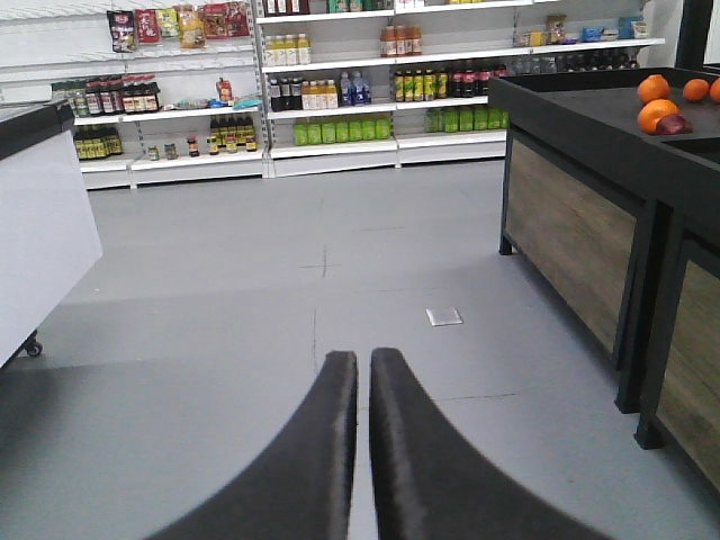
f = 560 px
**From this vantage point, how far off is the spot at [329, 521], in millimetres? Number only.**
61

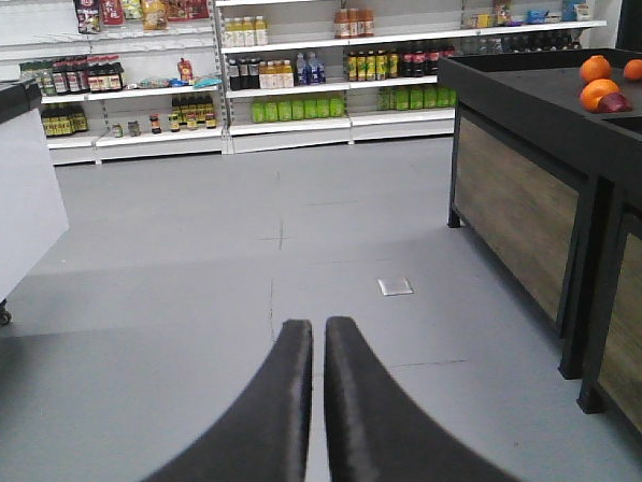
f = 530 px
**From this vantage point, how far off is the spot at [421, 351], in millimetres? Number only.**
1649

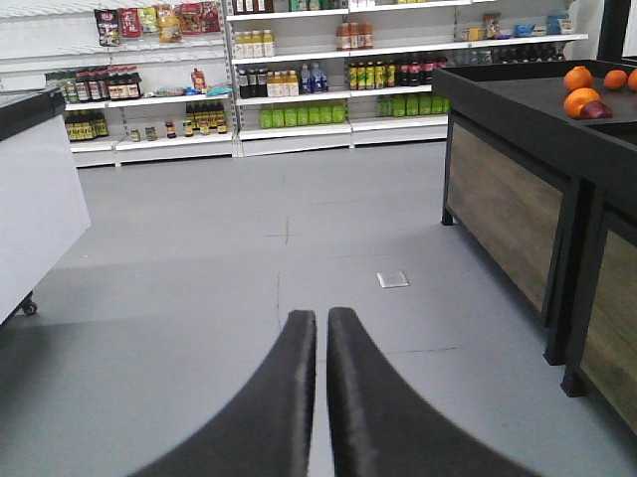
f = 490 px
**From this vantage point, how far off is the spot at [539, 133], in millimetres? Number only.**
1313

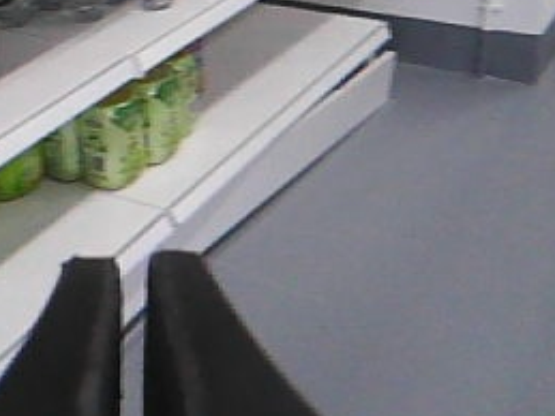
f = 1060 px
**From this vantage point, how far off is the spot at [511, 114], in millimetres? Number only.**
2292

